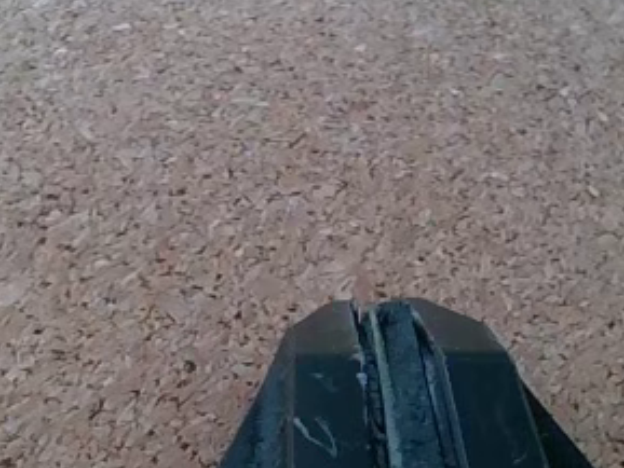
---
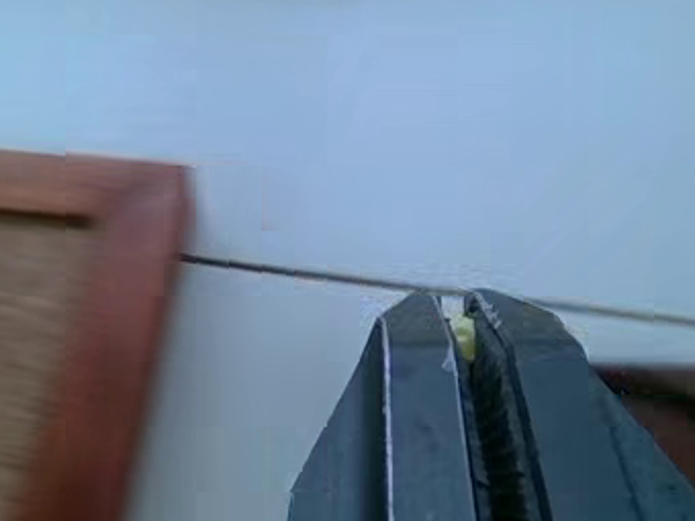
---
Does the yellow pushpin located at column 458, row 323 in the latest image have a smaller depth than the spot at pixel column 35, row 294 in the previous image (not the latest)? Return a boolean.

true

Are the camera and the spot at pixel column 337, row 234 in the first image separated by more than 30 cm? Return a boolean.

false

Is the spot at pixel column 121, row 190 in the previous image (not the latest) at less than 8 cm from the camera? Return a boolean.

false

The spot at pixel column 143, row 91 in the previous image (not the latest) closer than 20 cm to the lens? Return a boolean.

true

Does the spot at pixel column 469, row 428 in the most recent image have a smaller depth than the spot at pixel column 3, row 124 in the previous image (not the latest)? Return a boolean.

true

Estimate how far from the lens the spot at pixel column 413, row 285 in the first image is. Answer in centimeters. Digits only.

12

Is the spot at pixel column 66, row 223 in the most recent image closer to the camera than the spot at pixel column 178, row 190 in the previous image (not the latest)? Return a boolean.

false

